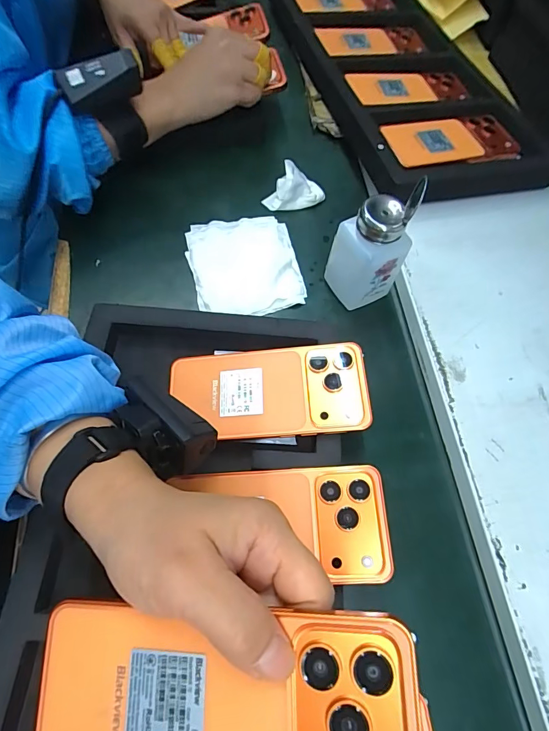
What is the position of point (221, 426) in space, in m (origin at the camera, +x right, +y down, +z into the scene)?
(-0.042, 0.048, 0.314)

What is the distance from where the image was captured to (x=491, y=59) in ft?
2.134

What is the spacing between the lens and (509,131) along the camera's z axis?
49.6 cm

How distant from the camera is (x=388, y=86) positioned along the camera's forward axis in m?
0.523

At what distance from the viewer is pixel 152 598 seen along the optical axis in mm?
157

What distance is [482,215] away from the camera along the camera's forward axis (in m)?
0.450

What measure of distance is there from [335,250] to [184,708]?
1.118ft

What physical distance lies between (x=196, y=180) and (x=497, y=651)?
533mm

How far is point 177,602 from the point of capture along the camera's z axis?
6.02 inches

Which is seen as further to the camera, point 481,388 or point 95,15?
point 95,15

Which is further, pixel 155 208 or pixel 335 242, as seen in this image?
pixel 155 208

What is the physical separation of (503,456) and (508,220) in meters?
0.285

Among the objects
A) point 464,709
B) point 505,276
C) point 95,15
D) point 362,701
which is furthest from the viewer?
point 95,15

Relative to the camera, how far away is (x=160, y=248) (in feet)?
1.375

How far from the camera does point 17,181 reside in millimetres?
352

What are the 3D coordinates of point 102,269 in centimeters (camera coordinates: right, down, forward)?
(-17.8, -9.9, 40.5)

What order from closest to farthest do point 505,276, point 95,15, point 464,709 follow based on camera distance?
point 464,709 < point 505,276 < point 95,15

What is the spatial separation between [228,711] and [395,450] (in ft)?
0.777

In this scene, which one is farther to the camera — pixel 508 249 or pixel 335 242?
pixel 508 249

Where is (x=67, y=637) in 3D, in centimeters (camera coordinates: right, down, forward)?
(-9.6, 12.6, 18.2)

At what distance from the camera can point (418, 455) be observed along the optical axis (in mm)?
346

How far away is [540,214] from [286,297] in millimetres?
332

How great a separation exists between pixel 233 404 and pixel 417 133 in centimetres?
40.2
